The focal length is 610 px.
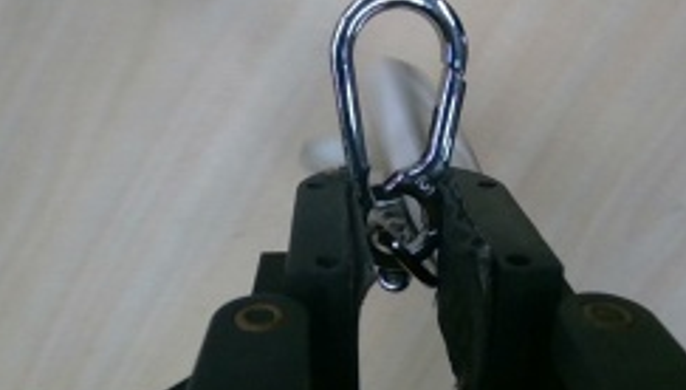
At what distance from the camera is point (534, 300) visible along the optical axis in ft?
0.249

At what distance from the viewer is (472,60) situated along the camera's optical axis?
218 mm

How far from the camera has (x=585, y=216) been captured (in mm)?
218

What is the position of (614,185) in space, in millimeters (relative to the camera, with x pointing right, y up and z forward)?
(96, 4, 216)

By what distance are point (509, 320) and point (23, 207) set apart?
0.218 meters

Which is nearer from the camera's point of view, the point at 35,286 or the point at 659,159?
the point at 659,159

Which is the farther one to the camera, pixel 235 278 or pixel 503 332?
pixel 235 278

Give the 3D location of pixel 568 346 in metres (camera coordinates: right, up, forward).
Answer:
(0.025, -0.017, 0.068)

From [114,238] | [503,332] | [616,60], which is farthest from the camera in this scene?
[114,238]

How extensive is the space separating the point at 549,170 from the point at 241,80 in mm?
117

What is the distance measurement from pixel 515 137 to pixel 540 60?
28mm

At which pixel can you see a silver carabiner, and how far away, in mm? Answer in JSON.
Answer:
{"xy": [399, 69], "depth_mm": 216}

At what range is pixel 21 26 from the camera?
0.234 metres

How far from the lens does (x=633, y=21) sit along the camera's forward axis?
211 millimetres

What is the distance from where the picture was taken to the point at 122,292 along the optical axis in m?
0.237

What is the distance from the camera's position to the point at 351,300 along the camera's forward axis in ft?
0.254

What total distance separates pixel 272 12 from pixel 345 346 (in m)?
0.171

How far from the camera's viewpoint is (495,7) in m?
0.215
